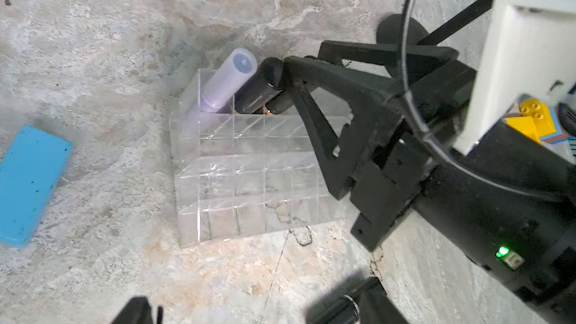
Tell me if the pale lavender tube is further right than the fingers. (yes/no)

no

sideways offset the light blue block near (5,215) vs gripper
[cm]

The left-right offset of the light blue block near (5,215) with respect to the end effector is 13.1 centimetres to the left.

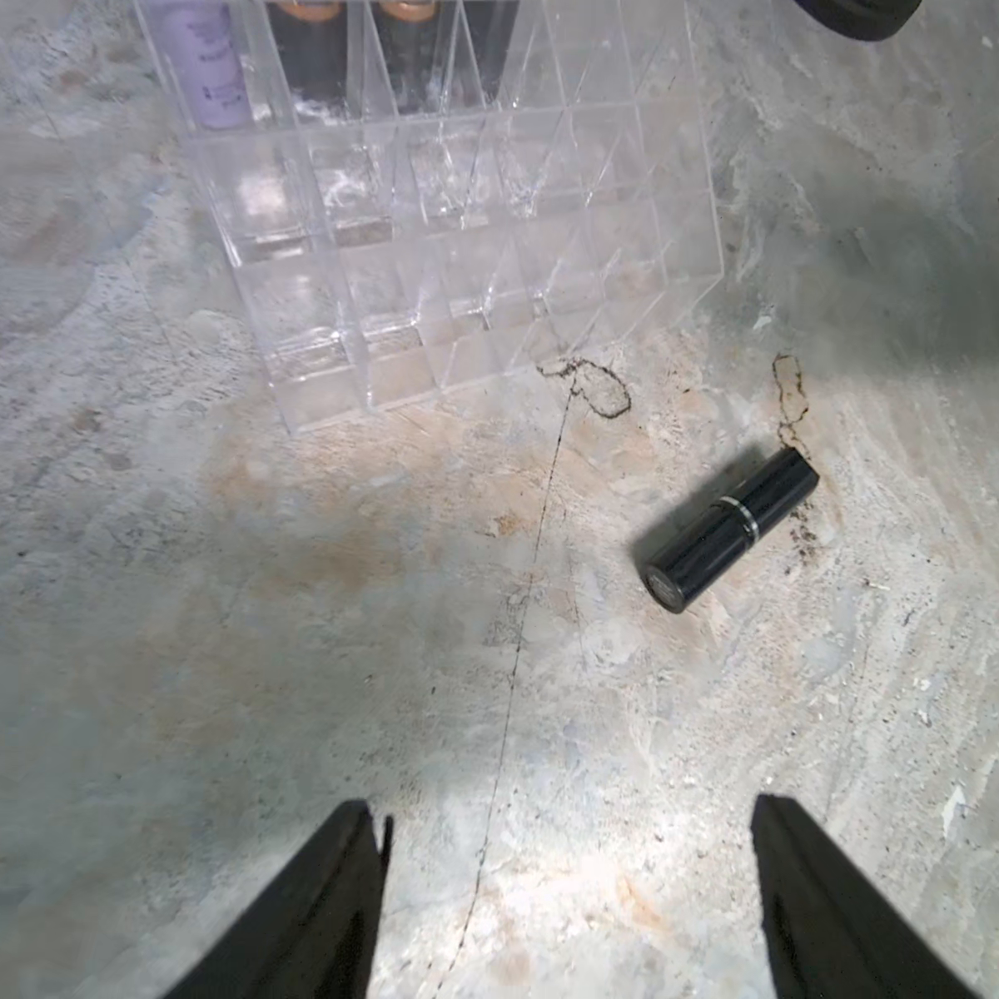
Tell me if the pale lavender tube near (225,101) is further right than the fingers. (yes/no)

no

